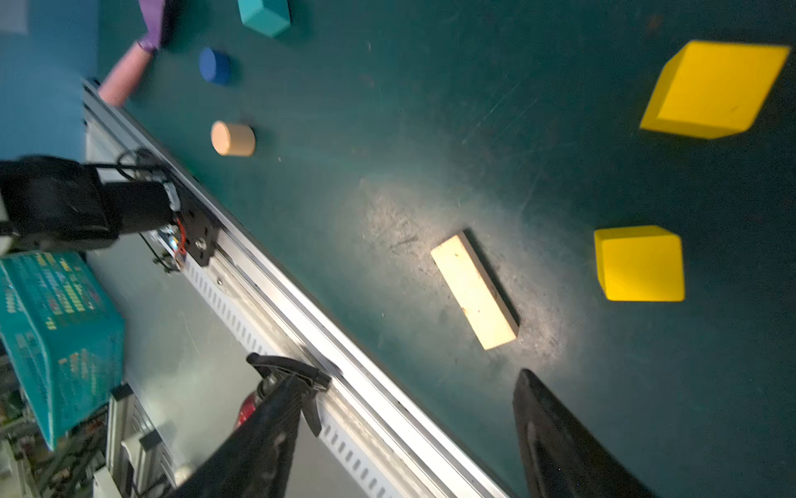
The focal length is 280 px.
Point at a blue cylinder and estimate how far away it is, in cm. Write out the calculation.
Pixel: (214, 61)
Opposite edges: (199, 61), (230, 72)
Span in pixels = √((230 - 199)² + (72 - 61)²) = 33 px
Real span ≈ 3.5 cm
Depth = focal length · real span / span in pixels = 280 · 3.5 / 33 = 29.7 cm
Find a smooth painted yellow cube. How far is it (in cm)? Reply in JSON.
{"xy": [717, 78], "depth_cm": 11.6}
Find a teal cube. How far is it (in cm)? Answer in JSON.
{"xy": [266, 18], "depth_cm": 24.0}
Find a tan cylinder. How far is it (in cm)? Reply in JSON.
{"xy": [230, 135], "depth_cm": 27.4}
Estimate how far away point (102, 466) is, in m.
0.664
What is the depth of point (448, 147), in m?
0.202
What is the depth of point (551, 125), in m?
0.170
